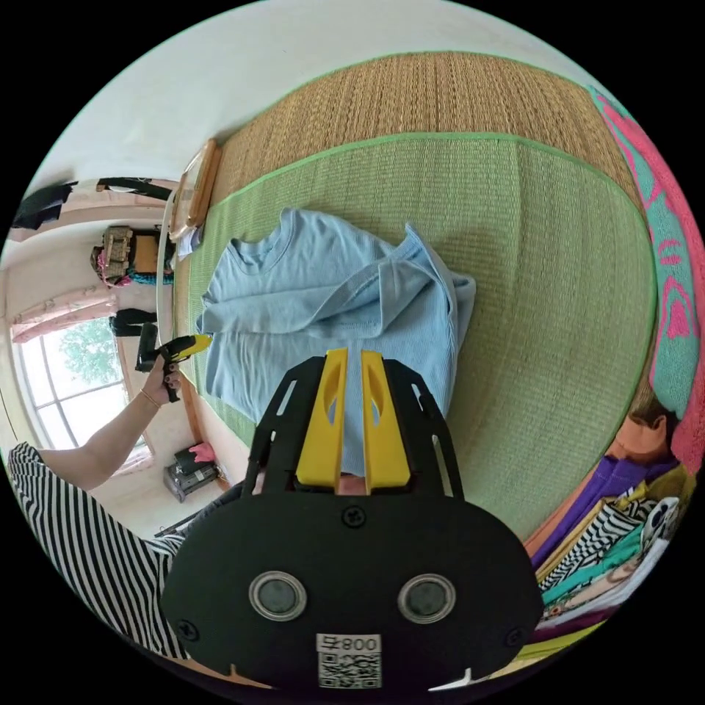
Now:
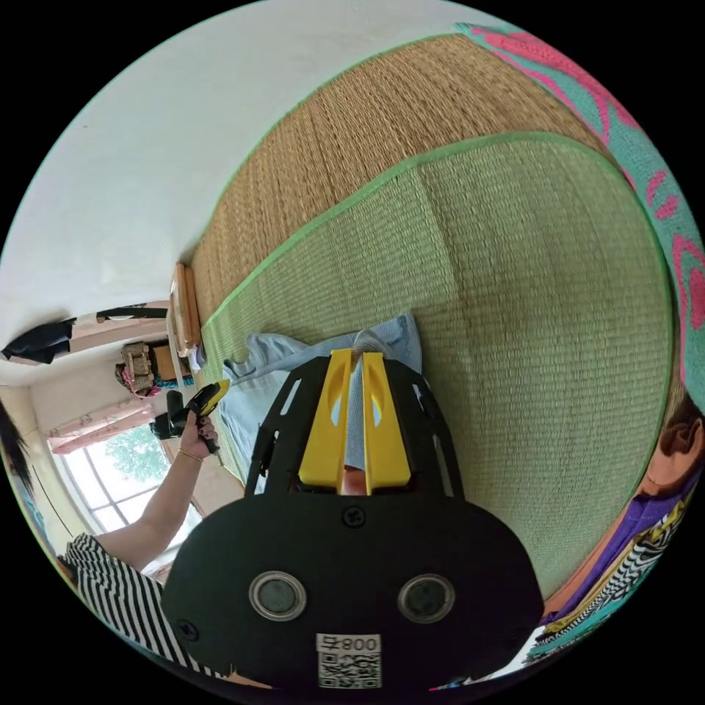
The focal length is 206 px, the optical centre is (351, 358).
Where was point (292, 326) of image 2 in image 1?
[344, 210]
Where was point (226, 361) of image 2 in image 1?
[234, 240]
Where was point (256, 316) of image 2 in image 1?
[299, 195]
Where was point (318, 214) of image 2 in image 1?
[416, 131]
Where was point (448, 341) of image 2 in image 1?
[500, 260]
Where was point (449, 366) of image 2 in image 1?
[496, 279]
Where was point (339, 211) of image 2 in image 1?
[438, 137]
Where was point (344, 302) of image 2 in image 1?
[416, 202]
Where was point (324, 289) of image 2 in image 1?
[398, 186]
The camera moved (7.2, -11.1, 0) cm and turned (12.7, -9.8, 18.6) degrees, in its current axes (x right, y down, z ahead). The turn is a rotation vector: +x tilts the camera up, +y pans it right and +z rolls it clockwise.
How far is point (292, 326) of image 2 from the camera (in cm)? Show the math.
In image 1: (344, 210)
Lens distortion: too large to triangulate
Depth by eye: about 32.5 cm
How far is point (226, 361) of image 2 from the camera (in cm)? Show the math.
In image 1: (234, 240)
Lens distortion: too large to triangulate
Depth by eye: about 53.5 cm
